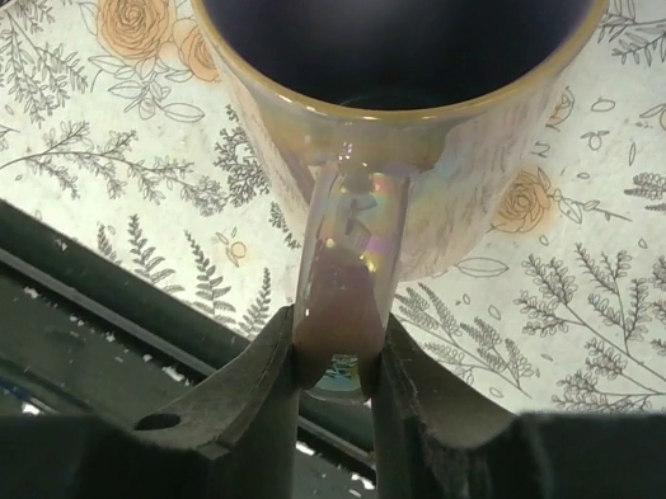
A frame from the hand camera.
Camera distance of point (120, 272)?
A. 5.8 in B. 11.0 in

B

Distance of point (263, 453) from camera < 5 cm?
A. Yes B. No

B

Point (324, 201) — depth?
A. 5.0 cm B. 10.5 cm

B

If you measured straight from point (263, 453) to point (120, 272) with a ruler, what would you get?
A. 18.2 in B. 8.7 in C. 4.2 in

B

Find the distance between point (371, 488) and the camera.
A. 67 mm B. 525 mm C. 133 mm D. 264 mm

D

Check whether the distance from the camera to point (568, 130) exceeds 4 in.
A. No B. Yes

B

